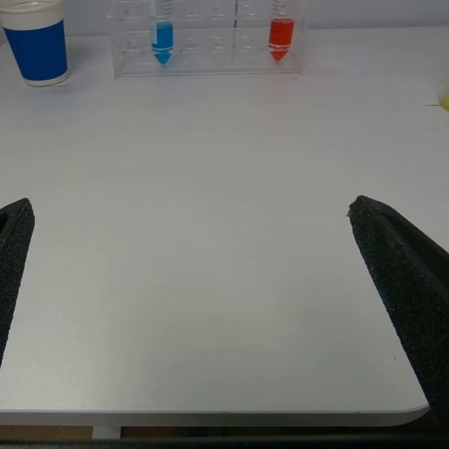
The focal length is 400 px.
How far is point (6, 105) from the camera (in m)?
0.468
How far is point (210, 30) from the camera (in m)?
0.617
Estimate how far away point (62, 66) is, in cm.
49.9
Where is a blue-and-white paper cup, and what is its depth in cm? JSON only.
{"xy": [32, 35], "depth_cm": 45.6}
